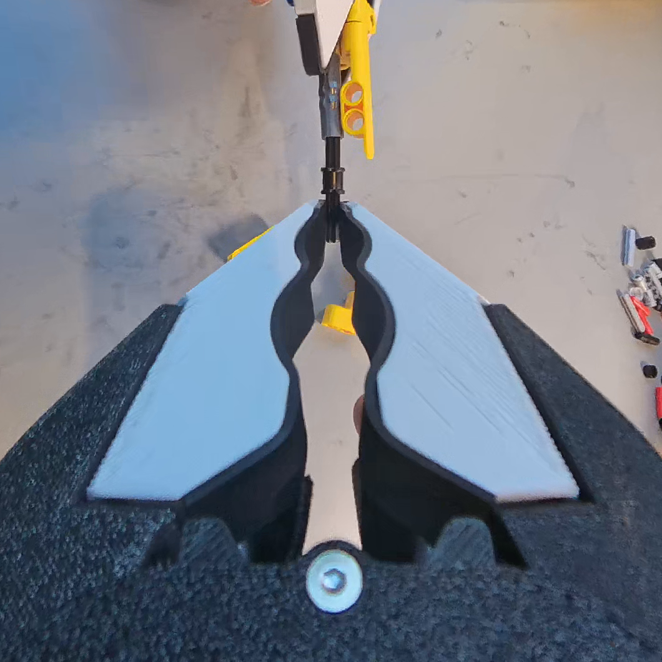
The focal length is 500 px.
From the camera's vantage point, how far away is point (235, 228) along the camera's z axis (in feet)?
0.616

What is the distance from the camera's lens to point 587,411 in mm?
77

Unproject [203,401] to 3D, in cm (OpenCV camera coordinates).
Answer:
(-1.9, 1.0, 7.9)

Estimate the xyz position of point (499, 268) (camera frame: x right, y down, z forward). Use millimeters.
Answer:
(84, -33, 246)

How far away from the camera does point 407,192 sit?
224 mm

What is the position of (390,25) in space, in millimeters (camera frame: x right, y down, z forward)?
(29, -150, 225)

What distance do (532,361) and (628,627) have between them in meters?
0.039

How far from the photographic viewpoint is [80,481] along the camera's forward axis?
0.069m

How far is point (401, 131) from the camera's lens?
0.224 metres

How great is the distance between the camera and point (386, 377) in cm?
8.2

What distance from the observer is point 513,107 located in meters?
0.258

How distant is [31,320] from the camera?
0.158 metres

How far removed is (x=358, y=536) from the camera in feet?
0.671

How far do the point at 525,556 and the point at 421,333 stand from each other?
0.125 ft
